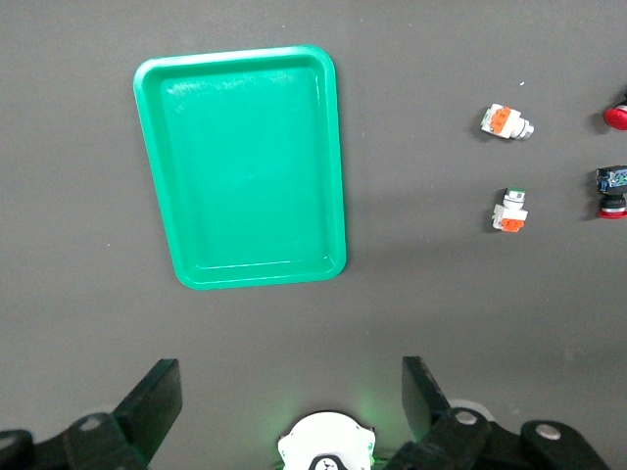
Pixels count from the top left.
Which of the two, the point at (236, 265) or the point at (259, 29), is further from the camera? the point at (236, 265)
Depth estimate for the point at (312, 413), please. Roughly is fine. approx. 72cm
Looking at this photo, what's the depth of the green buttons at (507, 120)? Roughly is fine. approx. 51cm
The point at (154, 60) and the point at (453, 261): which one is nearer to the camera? the point at (154, 60)
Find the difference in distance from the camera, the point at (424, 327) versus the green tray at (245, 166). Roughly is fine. approx. 10cm
